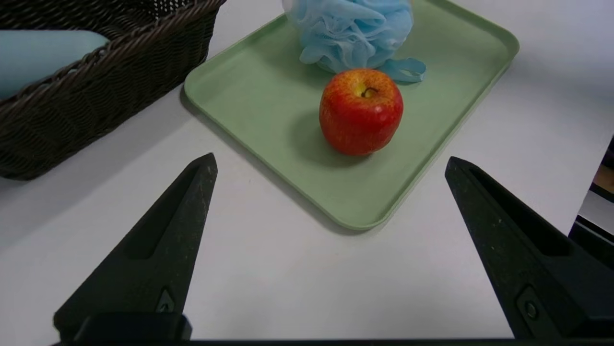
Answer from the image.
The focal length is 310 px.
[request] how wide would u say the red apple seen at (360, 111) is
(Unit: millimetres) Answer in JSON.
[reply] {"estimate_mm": 75}
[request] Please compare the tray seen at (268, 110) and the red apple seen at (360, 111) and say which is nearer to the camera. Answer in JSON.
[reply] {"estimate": "red apple"}
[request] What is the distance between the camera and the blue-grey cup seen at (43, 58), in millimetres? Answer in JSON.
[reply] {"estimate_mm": 263}
